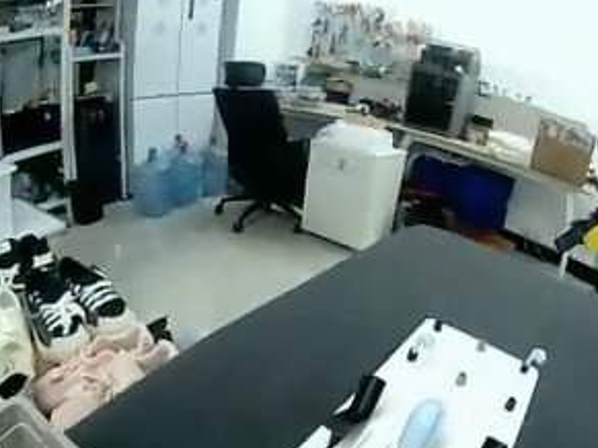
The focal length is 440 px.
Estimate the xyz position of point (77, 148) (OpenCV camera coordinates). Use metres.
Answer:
(-1.570, -0.638, 2.852)

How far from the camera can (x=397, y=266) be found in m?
0.68

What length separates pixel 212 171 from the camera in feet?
10.87

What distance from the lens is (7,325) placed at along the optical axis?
27.72 inches

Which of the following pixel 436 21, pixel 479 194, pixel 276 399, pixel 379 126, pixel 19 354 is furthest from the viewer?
pixel 436 21

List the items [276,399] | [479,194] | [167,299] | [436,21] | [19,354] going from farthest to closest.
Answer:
1. [436,21]
2. [479,194]
3. [167,299]
4. [19,354]
5. [276,399]

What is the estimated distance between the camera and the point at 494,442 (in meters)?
0.28

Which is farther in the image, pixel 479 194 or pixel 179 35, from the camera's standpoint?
pixel 179 35

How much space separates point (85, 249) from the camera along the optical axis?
244.5 centimetres

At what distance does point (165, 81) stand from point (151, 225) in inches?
47.46

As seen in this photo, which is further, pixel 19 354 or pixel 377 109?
pixel 377 109

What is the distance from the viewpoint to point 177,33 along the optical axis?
314.4 cm

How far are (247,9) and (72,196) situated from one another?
211.9 cm

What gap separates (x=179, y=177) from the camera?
3.05 meters

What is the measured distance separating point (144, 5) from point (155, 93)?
73.4 cm

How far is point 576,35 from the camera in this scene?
95.73 inches

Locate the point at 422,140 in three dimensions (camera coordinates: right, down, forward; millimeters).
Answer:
(791, -578, 2753)

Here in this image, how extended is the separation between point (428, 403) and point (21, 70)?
3.50 m

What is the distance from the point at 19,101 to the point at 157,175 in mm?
1315

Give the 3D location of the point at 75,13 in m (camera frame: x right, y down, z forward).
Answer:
(-1.601, -1.725, 2.702)

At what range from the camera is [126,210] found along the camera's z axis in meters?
3.10

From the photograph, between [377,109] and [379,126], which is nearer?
[379,126]

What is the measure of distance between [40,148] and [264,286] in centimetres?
189.3
